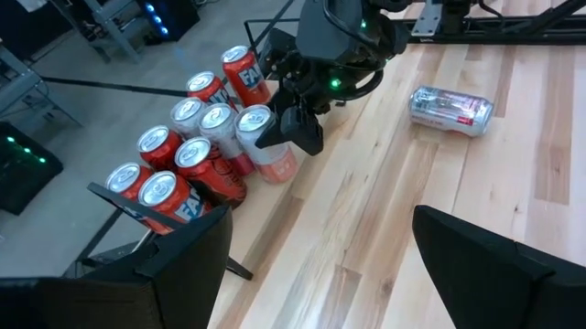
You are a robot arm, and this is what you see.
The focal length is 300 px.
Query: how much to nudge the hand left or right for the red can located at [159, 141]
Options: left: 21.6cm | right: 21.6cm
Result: left: 21.6cm
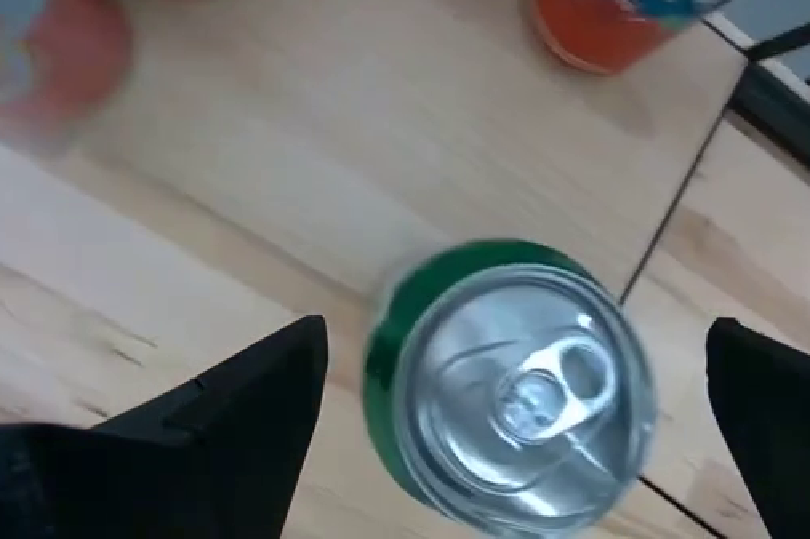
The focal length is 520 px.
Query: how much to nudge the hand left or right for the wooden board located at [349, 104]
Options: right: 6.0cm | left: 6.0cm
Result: left: 6.0cm
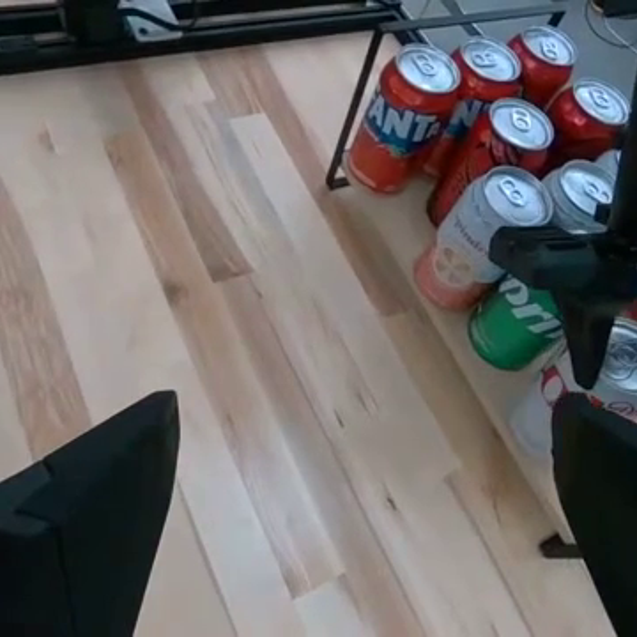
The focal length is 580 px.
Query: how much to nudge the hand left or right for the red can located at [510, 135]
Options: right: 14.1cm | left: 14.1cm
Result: right: 14.1cm
